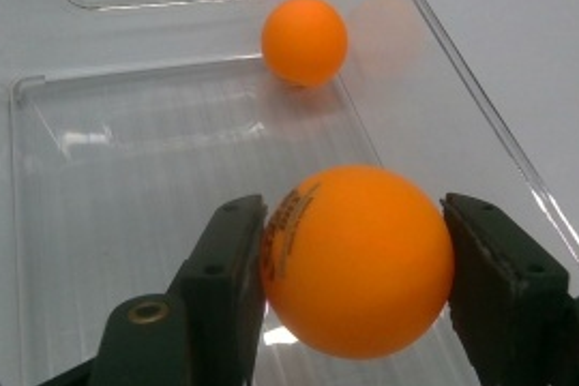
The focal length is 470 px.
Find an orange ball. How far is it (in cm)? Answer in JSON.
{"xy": [354, 262], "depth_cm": 7.1}
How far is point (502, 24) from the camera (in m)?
0.288
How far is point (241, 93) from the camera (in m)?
0.227
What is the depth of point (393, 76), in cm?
25.0
